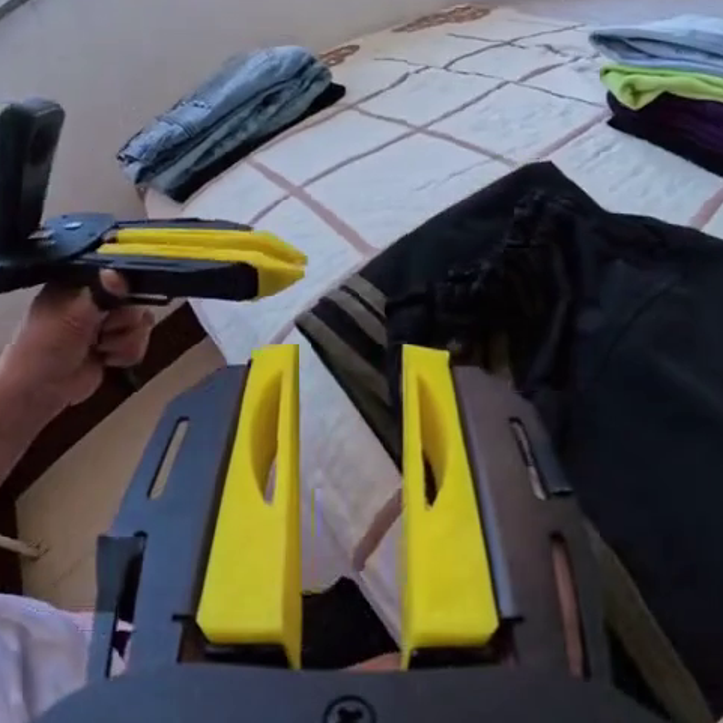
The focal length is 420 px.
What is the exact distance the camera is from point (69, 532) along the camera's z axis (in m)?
1.21

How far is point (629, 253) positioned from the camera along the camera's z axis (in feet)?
0.98

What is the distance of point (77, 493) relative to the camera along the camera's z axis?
1.30m

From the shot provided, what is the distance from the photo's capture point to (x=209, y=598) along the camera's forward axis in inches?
2.35

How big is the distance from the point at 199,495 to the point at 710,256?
0.40 m

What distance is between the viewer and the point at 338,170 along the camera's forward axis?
55.8 centimetres

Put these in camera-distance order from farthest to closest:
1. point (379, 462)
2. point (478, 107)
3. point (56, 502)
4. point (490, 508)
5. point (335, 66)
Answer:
1. point (56, 502)
2. point (335, 66)
3. point (478, 107)
4. point (379, 462)
5. point (490, 508)

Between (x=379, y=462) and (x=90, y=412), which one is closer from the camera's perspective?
(x=379, y=462)

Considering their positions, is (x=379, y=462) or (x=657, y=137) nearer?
(x=379, y=462)

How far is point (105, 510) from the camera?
1221 mm

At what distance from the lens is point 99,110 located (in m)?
0.82

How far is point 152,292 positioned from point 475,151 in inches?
17.89

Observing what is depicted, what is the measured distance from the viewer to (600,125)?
47.9cm

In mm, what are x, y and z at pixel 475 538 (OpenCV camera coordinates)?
(21, 32, 70)

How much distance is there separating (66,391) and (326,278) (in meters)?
0.27

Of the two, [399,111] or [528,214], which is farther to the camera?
[399,111]

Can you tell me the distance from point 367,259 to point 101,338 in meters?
0.27

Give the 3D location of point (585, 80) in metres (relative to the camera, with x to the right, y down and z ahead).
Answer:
(0.374, -0.485, 0.573)

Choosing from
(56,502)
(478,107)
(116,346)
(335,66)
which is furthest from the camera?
(56,502)

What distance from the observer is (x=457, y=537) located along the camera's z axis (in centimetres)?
7.1

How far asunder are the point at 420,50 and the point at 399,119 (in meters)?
0.41

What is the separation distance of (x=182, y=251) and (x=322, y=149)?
48.5cm

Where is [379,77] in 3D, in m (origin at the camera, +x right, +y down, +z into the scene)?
(0.038, -0.592, 0.776)
